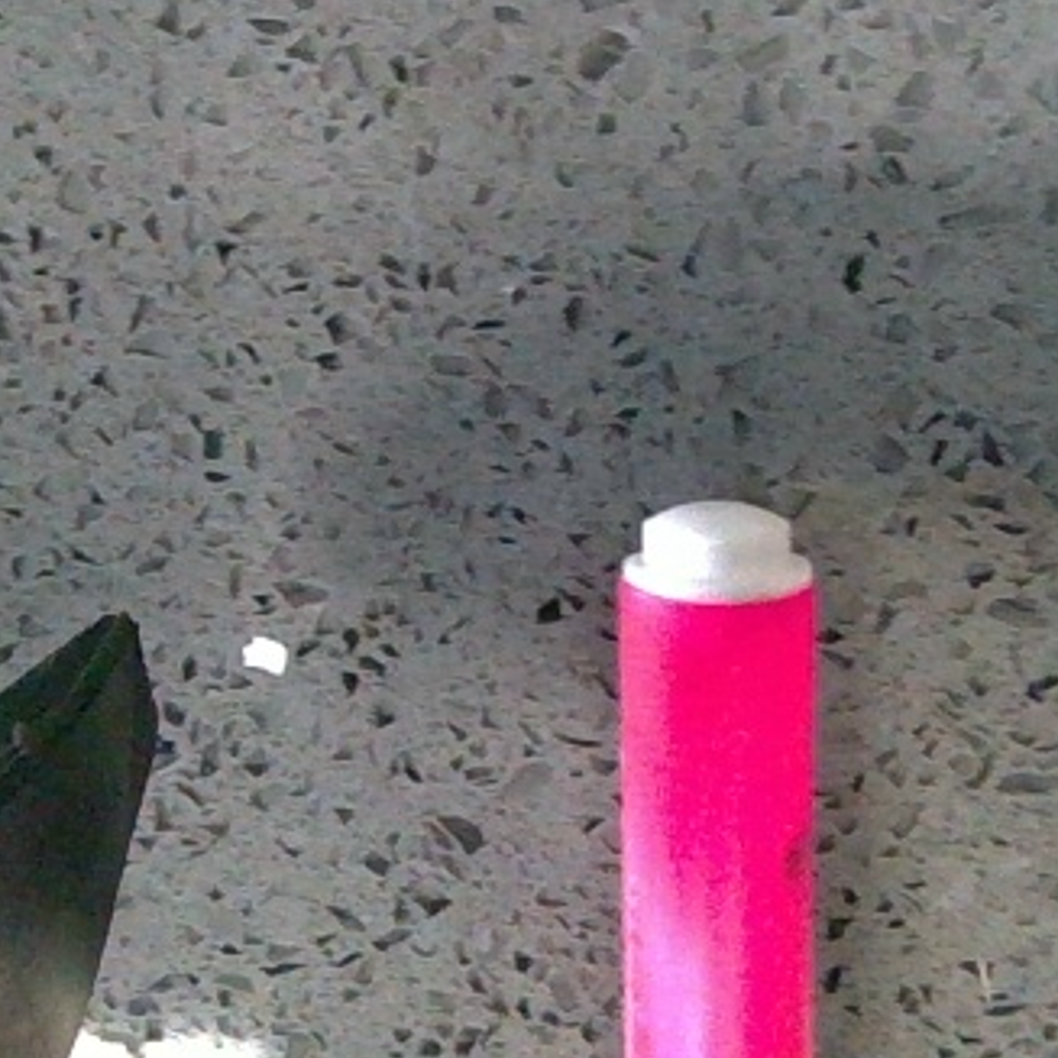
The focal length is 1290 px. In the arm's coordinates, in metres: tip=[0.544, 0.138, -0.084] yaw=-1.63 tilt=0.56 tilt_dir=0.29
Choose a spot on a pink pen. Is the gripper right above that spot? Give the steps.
Pink pen: at (716, 590)
Going straight down, the gripper lands at: (655, 660)
Offset right in the picture: about 0.006 m
Offset up in the picture: about 0.007 m
Picture right, in the arm's axes = (cos(yaw), sin(yaw)) = (cos(-1.63), sin(-1.63)) = (-0.059, -0.998)
Picture up, in the arm's axes = (-sin(yaw), cos(yaw)) = (0.998, -0.059)
Move = offset right * picture right + offset up * picture up = 0.006 * (-0.059, -0.998) + 0.007 * (0.998, -0.059) = (0.007, -0.006) m
New position = tip + move = (0.544, 0.138) + (0.007, -0.006) = (0.551, 0.132) m
Distance to move = sqrt(0.007^2 + (-0.006)^2) = 0.009 m
Lined up (within 0.02 m)? 0.009 < 0.02, so yes
